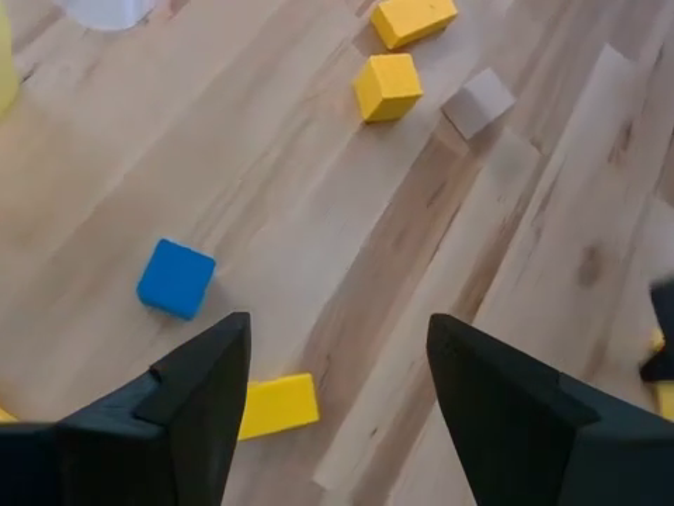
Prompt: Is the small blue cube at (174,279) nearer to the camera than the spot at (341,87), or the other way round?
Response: the small blue cube at (174,279)

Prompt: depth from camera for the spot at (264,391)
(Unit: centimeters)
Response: 23.1 cm

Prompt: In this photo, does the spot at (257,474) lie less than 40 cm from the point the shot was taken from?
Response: yes

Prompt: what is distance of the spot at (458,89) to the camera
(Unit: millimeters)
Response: 342 mm

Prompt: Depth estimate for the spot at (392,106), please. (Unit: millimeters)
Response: 294 mm

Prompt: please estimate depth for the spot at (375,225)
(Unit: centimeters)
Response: 29.1 cm

